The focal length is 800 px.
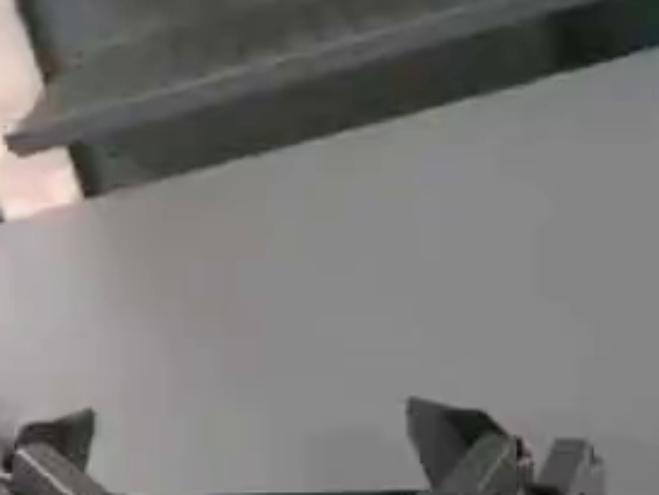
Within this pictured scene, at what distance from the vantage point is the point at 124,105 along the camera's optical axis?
1.116 m

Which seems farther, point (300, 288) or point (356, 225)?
point (356, 225)

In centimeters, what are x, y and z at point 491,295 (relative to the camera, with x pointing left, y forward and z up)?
(-7.2, 37.4, -2.2)

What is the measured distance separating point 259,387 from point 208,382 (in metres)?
0.027

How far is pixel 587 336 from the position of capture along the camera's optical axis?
333mm

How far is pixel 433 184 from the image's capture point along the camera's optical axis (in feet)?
1.621

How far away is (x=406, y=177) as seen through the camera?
0.514m

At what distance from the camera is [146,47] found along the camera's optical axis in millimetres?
1393

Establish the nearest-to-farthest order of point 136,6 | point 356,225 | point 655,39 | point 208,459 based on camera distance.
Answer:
1. point 208,459
2. point 356,225
3. point 655,39
4. point 136,6

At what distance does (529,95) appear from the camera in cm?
58.9

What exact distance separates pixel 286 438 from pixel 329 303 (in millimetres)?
98

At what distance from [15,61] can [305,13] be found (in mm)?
704

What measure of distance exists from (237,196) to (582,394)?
0.305 metres

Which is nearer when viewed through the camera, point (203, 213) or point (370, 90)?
point (203, 213)

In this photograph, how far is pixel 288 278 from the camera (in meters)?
0.430

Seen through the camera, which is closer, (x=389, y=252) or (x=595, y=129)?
(x=389, y=252)

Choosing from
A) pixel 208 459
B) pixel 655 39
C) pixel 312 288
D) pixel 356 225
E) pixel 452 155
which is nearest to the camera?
pixel 208 459

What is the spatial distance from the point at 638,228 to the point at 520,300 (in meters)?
0.078

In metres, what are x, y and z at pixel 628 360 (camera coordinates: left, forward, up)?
(-0.111, 0.314, -0.043)

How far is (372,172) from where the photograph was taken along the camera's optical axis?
20.86 inches

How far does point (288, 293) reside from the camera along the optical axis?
417 mm

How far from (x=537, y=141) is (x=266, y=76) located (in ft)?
2.154

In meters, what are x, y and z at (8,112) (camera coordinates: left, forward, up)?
(0.702, 1.680, 0.296)
